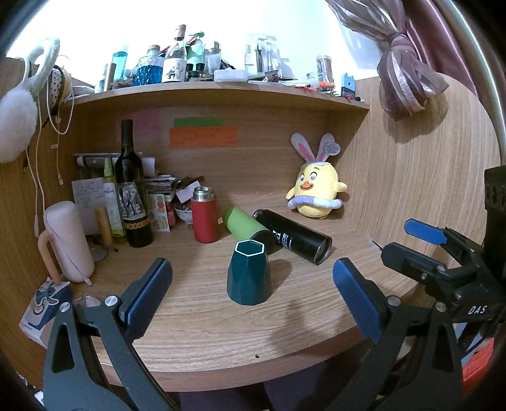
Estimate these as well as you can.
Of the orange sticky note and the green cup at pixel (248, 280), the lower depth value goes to the green cup.
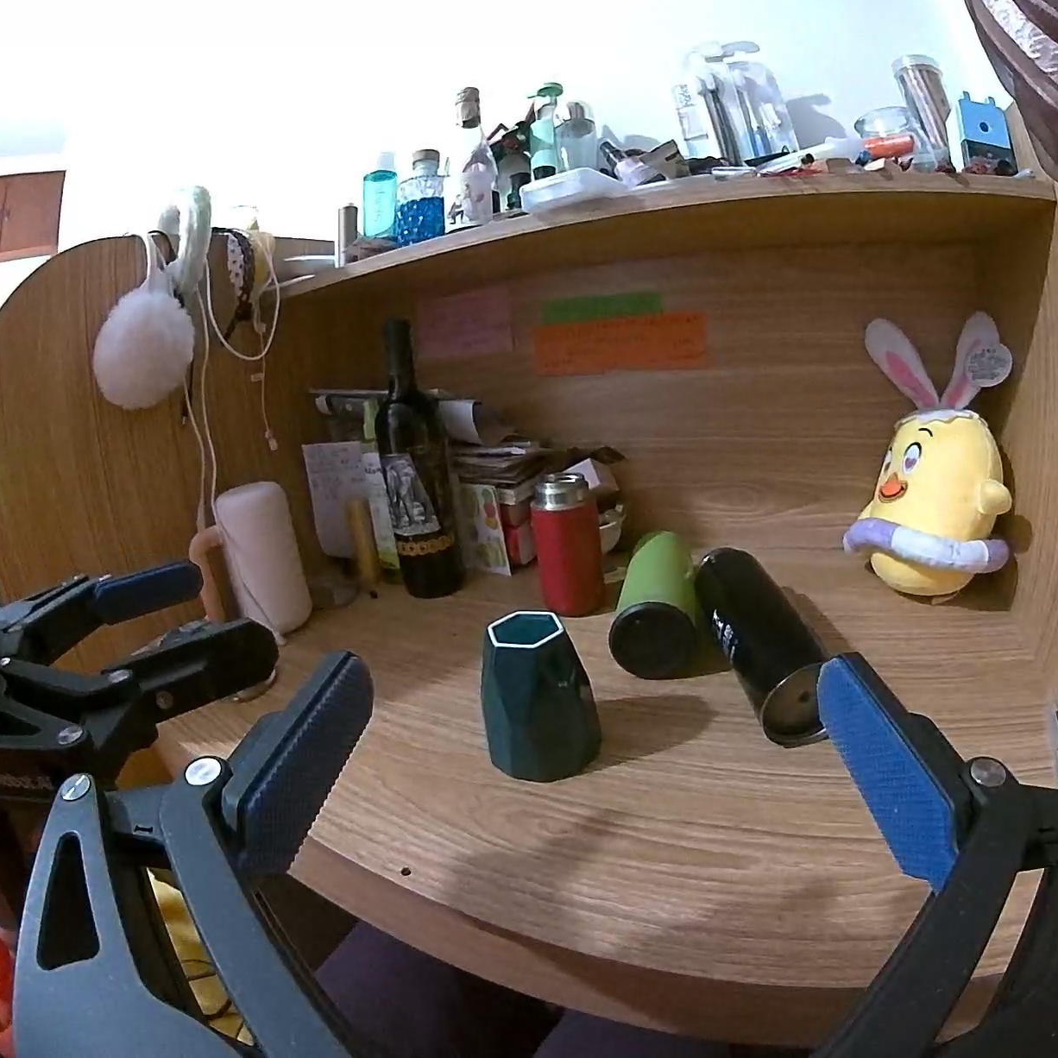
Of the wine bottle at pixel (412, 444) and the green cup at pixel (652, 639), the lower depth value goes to the green cup.
